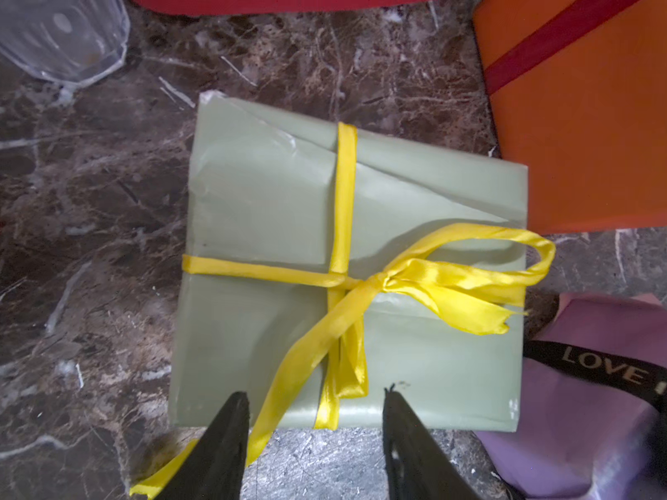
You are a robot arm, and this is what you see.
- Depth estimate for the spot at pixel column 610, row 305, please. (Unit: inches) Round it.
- Roughly 8 inches.
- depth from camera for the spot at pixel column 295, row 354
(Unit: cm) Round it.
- Roughly 10 centimeters.
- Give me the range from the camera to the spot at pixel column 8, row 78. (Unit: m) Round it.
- Roughly 0.15 meters.
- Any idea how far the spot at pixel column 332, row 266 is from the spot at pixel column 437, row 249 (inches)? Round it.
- Roughly 2 inches.
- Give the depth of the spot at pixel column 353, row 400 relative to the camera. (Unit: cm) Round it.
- Roughly 13 centimeters.
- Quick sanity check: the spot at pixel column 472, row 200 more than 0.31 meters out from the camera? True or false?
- False.
